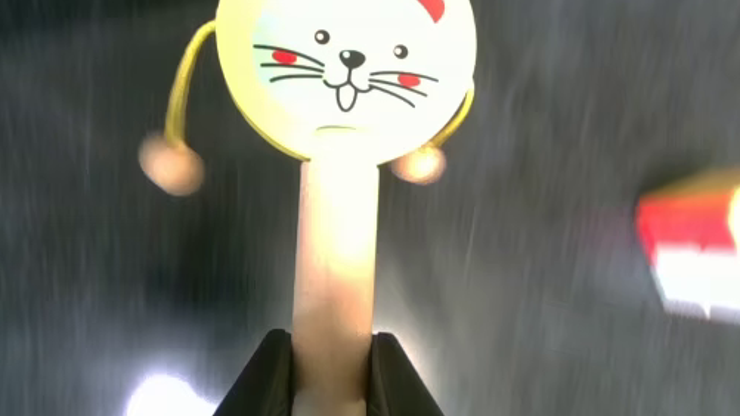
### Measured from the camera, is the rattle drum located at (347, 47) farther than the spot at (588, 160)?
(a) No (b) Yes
a

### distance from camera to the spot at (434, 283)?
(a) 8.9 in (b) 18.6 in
a

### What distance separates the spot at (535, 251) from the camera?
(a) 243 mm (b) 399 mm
a

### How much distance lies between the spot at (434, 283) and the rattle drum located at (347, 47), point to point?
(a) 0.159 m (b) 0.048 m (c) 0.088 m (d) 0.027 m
a

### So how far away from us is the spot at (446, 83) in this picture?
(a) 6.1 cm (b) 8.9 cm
b

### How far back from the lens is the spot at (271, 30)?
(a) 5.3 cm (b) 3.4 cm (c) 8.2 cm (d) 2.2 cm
c

